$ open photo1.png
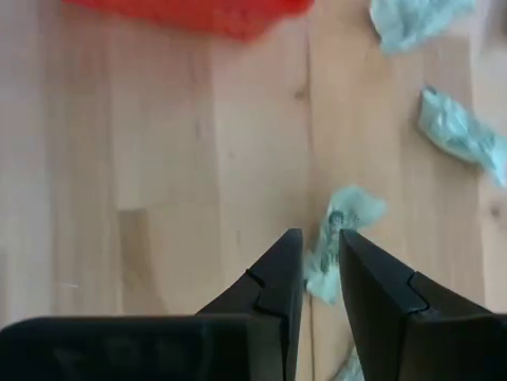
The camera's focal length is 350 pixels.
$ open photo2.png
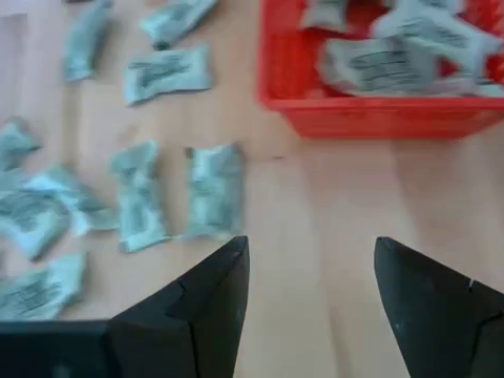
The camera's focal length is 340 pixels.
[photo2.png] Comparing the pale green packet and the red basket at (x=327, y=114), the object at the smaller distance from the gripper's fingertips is the red basket.
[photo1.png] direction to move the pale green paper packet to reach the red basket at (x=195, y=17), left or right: left
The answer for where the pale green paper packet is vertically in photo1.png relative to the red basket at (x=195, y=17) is down.
